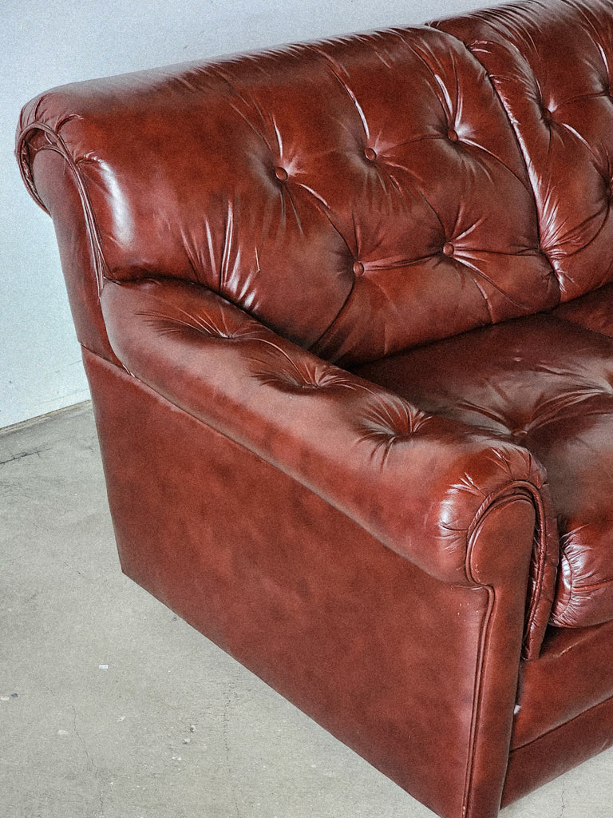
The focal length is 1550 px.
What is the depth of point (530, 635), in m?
1.712
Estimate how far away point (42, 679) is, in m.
2.069
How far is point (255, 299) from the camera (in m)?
2.008
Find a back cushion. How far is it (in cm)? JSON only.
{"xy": [315, 188], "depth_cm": 206.9}
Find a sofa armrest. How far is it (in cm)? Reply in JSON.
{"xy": [333, 433], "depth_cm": 165.9}
